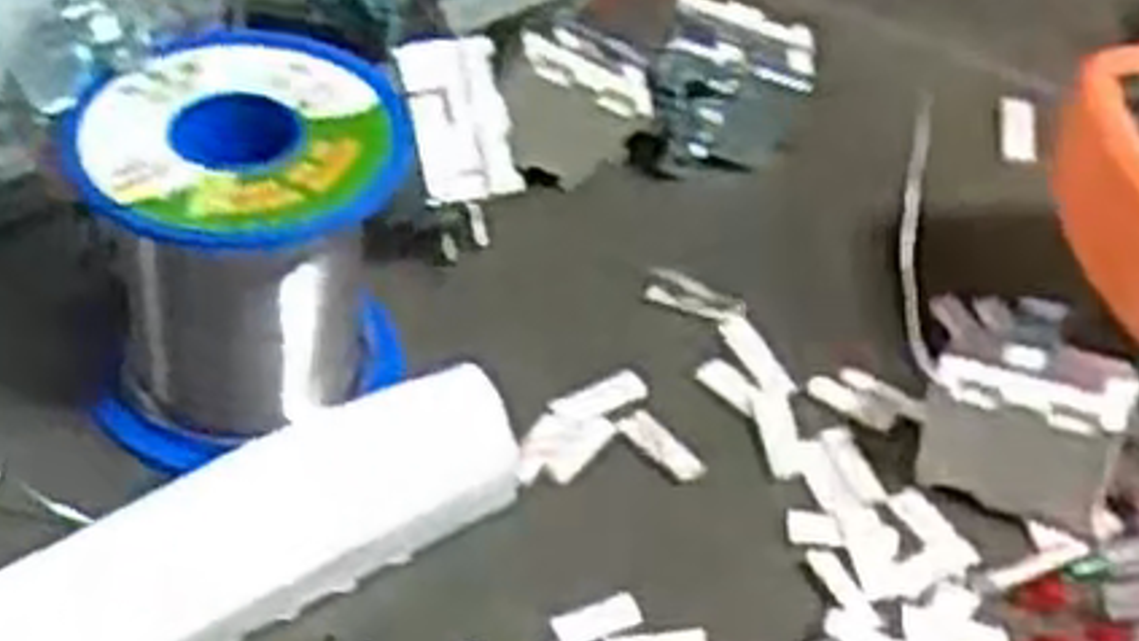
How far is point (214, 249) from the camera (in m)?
0.336
